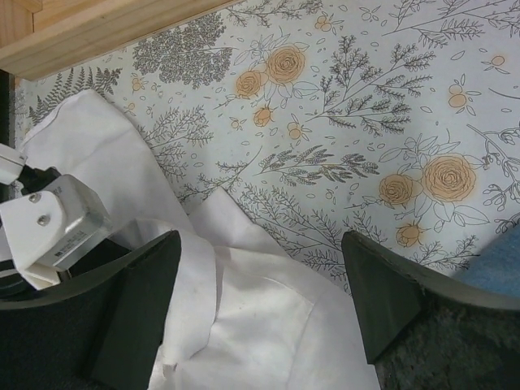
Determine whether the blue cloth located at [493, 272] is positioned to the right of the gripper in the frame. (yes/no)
Yes

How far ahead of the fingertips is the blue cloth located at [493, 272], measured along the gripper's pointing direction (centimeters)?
2.2 centimeters forward.

